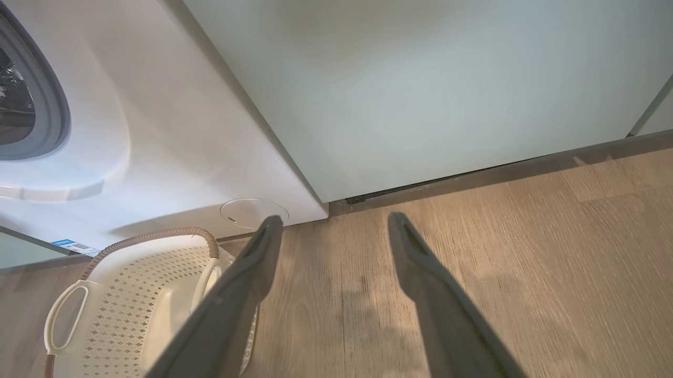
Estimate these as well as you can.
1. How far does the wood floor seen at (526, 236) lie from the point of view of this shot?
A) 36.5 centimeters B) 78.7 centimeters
A
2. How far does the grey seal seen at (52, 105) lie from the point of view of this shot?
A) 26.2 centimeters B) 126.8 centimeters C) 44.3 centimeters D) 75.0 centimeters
A
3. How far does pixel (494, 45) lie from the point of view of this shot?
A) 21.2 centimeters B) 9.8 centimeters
A
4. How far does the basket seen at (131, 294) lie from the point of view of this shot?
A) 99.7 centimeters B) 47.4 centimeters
B
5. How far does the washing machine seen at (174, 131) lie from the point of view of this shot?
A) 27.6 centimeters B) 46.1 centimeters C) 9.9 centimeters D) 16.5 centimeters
A
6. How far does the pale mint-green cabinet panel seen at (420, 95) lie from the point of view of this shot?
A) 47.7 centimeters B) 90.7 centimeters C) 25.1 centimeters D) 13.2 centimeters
C
